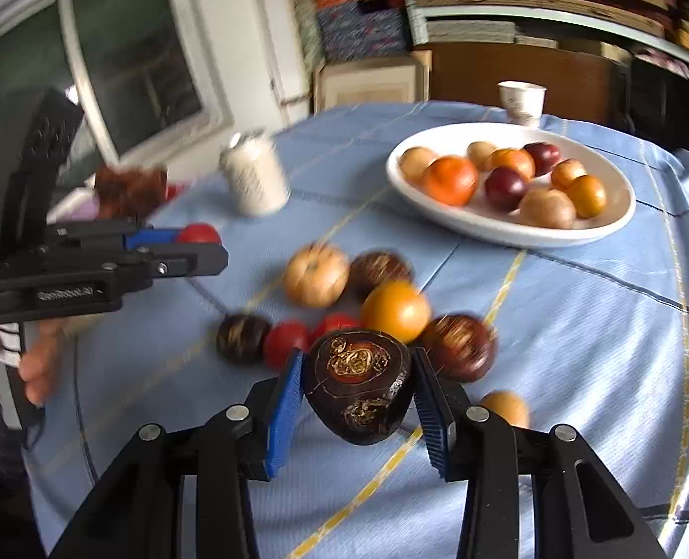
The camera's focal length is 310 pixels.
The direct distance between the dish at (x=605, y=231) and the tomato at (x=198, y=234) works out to 275 mm.
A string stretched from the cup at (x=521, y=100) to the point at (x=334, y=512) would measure 520 mm.
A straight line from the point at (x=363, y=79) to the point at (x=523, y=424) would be 1544 mm long.
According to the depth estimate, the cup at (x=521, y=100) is 343 mm from the camera.
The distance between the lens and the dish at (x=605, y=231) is 156 mm.
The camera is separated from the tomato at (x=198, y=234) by 173 mm.
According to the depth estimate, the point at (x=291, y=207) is 336 mm from the camera.
